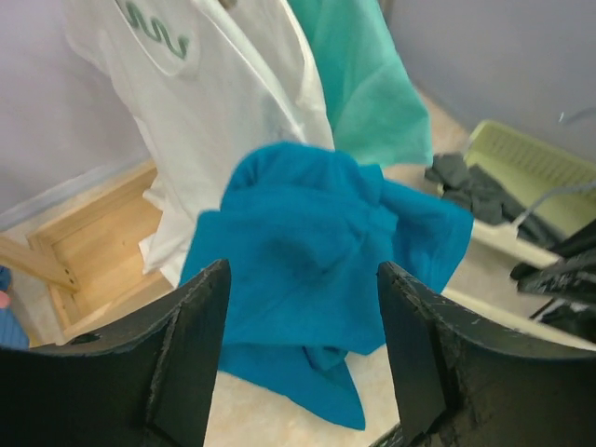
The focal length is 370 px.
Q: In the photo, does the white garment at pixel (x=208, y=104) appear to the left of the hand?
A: Yes.
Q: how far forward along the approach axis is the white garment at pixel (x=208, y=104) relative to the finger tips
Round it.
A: Approximately 11 inches.
